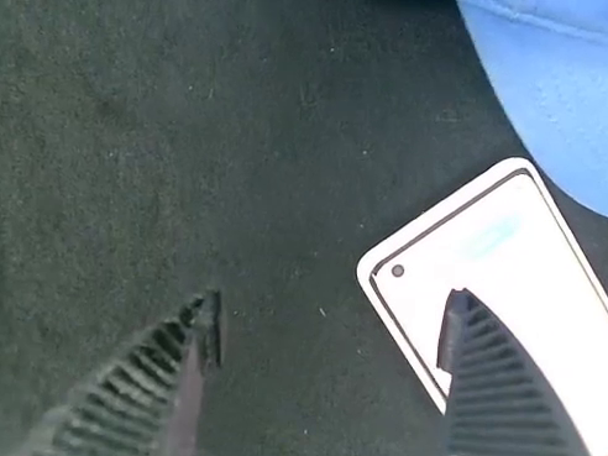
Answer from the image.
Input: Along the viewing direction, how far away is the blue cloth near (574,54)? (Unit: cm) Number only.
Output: 20.3
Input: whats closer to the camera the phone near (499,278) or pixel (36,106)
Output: pixel (36,106)
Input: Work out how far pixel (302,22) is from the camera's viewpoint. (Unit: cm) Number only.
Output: 19.1
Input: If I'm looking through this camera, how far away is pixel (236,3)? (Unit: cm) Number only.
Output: 18.7
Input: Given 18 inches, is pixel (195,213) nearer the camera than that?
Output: yes
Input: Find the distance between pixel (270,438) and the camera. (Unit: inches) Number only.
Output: 7.9
